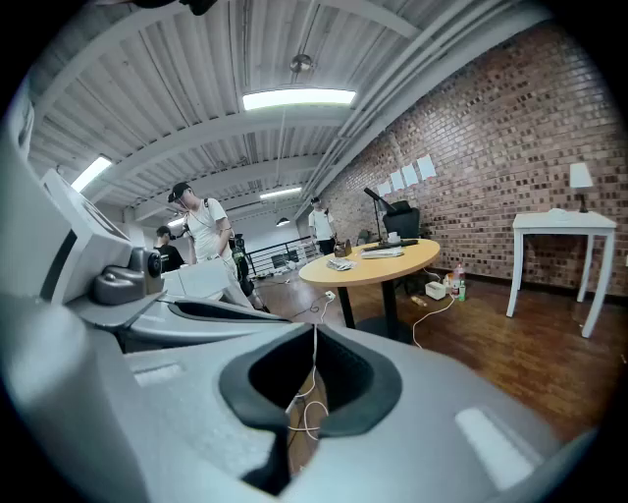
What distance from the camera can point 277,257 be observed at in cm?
505.8

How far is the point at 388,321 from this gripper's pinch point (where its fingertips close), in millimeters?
1006

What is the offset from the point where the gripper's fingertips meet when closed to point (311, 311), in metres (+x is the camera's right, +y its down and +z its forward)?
(-0.051, 0.787, 1.871)

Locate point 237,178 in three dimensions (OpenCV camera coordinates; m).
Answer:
(-1.806, -1.699, 3.022)

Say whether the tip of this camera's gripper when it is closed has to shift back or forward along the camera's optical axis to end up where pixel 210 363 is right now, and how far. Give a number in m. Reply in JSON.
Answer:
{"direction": "back", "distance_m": 0.052}

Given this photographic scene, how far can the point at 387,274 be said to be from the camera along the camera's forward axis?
0.581 m

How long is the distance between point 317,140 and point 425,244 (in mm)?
3249

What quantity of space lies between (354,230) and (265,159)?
2.828m

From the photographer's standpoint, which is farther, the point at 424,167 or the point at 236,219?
the point at 236,219

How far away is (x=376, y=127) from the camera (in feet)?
6.645

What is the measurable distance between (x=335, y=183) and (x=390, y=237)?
3.325 m

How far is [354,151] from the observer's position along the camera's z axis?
109.01 inches

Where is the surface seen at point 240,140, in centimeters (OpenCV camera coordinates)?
(-137.4, -202.8, 219.1)

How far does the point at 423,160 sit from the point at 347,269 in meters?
1.992

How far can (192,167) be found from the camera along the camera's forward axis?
2.314 metres

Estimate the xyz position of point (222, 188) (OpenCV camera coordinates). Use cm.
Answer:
(-219.3, -148.6, 300.2)

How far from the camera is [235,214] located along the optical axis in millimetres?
4725

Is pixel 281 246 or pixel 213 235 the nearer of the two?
pixel 213 235

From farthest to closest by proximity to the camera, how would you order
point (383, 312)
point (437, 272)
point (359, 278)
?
point (437, 272), point (383, 312), point (359, 278)

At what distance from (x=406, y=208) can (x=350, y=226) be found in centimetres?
214.9

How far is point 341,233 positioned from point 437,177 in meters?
3.102

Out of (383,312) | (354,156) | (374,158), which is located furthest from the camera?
(354,156)

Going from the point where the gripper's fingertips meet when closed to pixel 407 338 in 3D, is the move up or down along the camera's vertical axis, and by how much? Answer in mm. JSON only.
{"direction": "down", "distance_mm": 661}

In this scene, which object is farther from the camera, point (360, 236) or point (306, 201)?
point (306, 201)

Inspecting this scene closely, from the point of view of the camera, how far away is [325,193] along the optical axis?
4.772 metres

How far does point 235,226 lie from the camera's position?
15.754 feet

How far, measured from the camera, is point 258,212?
16.215ft
